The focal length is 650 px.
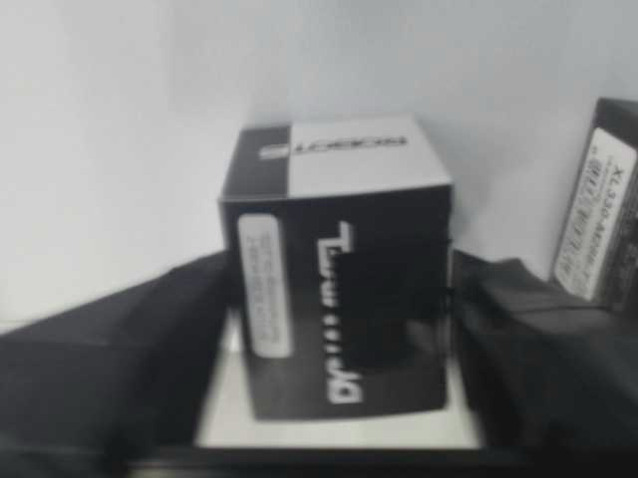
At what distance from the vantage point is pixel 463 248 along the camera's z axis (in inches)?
7.63

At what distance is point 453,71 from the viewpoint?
0.559 feet

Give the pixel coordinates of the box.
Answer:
(340,300)

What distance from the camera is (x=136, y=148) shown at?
182mm

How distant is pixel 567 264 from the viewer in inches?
7.25

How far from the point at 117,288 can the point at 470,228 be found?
110mm

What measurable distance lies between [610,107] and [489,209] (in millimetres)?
42

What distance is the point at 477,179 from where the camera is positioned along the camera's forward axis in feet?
0.603

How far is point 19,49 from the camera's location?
0.171 metres

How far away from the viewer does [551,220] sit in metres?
0.189

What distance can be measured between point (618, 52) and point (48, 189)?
0.161 meters

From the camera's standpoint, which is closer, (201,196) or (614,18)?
(614,18)

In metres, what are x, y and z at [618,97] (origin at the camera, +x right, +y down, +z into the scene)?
(0.081, -0.040, 0.172)

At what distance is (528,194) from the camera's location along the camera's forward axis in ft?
0.608

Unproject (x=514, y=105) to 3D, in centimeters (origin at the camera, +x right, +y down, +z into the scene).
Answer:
(5.4, -3.9, 17.4)

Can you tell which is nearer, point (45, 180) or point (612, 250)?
point (612, 250)

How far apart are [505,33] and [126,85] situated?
0.101 metres
